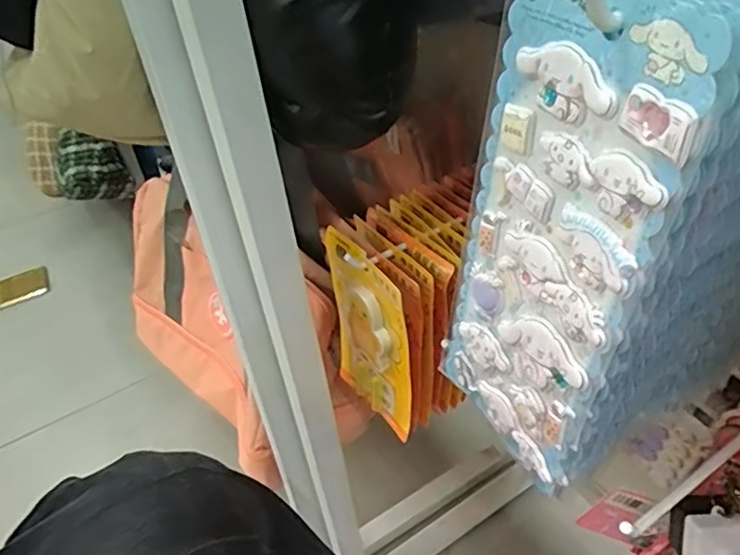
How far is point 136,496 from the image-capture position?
13.95 inches

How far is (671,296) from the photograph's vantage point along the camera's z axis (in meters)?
0.226

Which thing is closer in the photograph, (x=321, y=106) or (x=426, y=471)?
(x=321, y=106)

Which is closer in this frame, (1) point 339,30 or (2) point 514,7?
(2) point 514,7

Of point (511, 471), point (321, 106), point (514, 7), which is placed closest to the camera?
point (514, 7)

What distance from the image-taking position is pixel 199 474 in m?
0.378

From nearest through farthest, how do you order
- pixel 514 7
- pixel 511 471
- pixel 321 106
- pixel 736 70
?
pixel 736 70 < pixel 514 7 < pixel 321 106 < pixel 511 471

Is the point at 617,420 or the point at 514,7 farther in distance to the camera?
the point at 617,420

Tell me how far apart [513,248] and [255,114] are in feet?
0.605

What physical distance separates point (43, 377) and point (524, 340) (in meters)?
1.317

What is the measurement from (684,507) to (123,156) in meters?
1.092

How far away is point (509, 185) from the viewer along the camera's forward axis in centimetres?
25.1

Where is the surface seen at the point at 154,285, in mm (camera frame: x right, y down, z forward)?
(-321, 12, 897)

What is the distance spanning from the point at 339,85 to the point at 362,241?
179 mm

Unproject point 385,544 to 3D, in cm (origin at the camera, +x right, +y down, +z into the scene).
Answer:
(2.2, 39.2, 88.8)

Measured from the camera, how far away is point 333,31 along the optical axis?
0.334 metres

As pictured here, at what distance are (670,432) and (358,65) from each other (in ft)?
1.107

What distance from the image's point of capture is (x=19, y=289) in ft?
4.631

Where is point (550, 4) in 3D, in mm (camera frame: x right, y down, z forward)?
(63, -95, 210)

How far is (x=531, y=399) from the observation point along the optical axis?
275mm

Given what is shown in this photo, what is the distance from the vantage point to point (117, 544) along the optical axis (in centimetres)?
33.3

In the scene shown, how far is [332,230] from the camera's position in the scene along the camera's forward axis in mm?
501

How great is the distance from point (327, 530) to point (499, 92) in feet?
1.893
